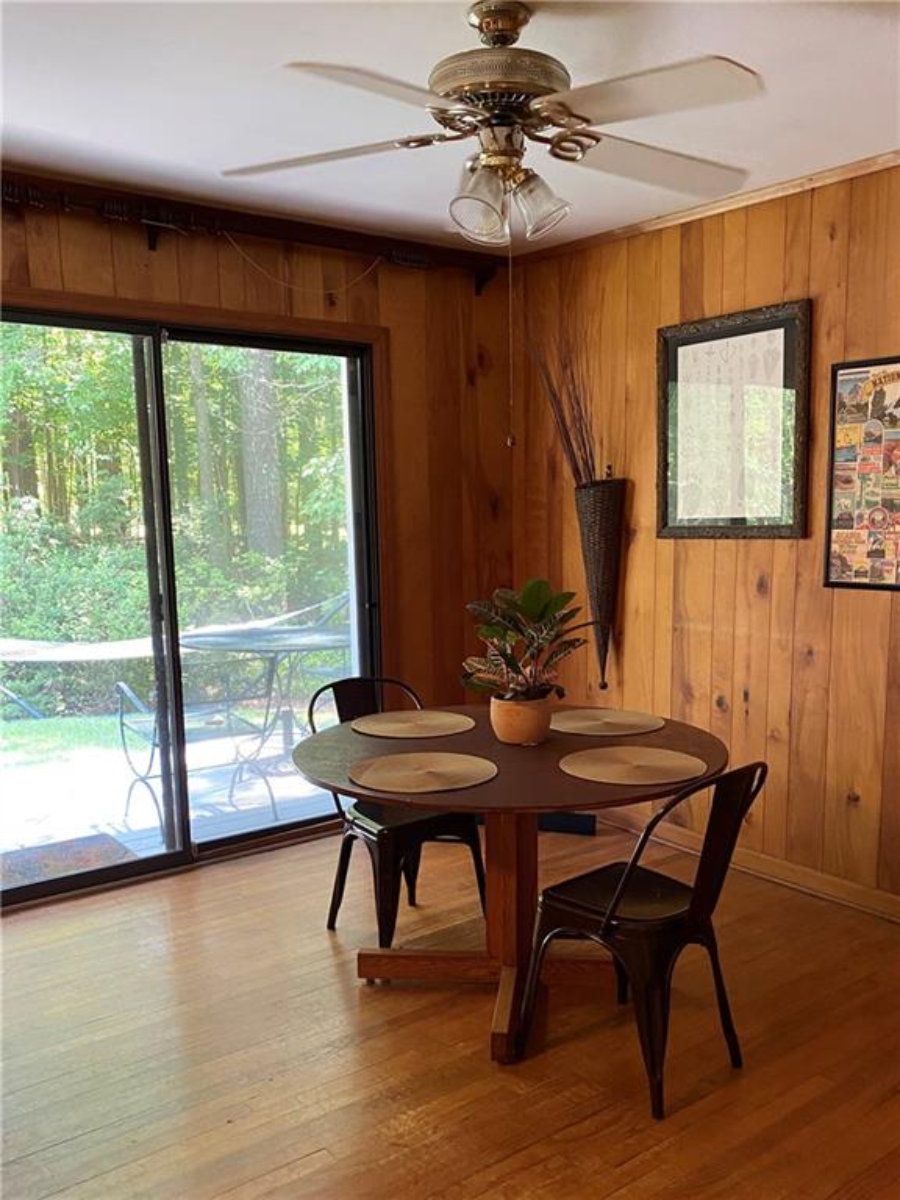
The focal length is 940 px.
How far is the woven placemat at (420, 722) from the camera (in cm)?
289.6
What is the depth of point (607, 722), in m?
2.855
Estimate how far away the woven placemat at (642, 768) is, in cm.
237.9
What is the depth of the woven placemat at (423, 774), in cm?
236.1
